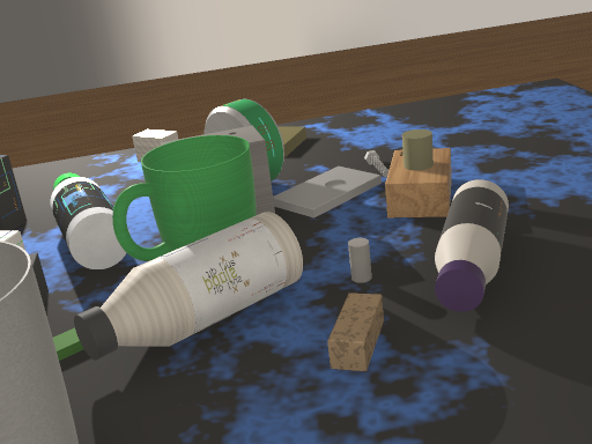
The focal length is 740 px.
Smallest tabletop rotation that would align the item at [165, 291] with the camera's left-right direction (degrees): 40°
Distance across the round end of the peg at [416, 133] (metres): 0.026 m
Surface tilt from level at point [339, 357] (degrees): 90°
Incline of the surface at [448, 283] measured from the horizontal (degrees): 90°
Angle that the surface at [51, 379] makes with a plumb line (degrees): 1°
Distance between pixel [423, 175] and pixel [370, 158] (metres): 0.127 m
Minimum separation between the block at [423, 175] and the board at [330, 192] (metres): 0.014 m
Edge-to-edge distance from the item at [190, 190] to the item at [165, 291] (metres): 0.012 m
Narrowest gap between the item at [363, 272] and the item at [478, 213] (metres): 0.047 m
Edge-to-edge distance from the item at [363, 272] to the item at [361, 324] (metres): 0.049 m
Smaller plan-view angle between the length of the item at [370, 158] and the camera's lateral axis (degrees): 80°
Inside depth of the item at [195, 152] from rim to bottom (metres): 0.083 m
